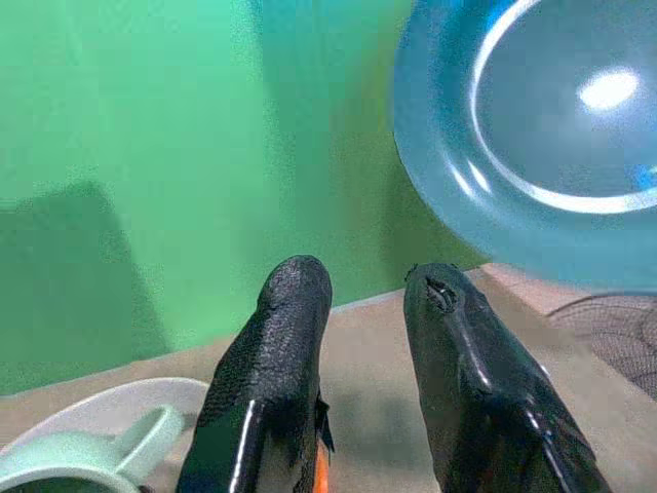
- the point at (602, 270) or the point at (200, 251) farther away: the point at (200, 251)
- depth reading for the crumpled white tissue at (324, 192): not in view
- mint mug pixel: (61, 461)
